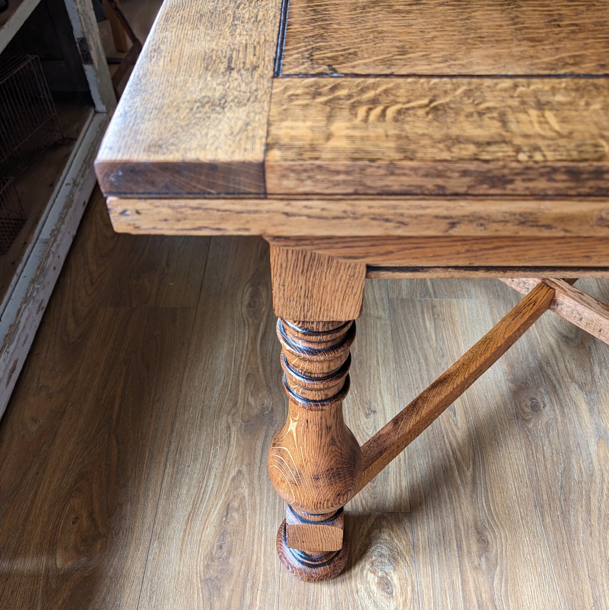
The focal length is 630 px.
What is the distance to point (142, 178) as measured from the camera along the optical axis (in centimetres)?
40

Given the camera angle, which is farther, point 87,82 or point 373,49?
point 87,82

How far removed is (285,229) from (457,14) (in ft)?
0.93

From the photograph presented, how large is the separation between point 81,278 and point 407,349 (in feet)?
2.10

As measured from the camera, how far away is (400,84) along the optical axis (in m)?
0.47

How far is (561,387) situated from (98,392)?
0.76m

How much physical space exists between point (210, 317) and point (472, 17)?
0.73 metres

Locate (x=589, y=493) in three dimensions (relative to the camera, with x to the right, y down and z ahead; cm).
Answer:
(41, 27, 90)

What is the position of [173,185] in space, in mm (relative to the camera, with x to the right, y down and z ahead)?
(-84, -77, 404)

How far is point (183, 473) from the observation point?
0.92 m

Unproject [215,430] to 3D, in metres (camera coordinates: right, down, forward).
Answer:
(-0.14, 0.19, 0.97)

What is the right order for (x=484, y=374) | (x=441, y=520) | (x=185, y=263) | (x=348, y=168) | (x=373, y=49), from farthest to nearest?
(x=185, y=263) > (x=484, y=374) > (x=441, y=520) > (x=373, y=49) > (x=348, y=168)

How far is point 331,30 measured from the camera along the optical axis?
1.75 feet

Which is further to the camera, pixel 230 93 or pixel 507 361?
pixel 507 361

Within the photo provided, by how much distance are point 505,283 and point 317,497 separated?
2.16 feet

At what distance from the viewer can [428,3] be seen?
571mm

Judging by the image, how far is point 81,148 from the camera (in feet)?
4.50

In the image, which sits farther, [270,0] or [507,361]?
[507,361]

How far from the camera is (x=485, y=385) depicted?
1.04 m

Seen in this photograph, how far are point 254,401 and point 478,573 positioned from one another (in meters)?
0.41

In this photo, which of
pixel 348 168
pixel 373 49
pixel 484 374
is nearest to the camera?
pixel 348 168

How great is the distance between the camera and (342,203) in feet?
1.34

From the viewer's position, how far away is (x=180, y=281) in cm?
122
